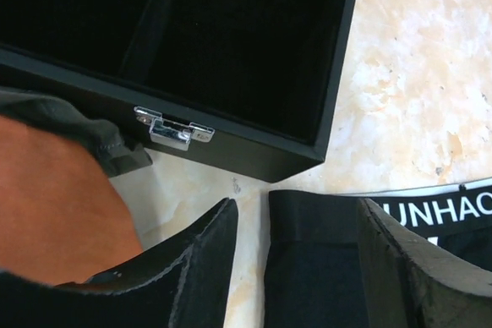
### Report fingertip-to-rigid black divided box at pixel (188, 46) range. In cm, please. Leave out the unit.
12.9

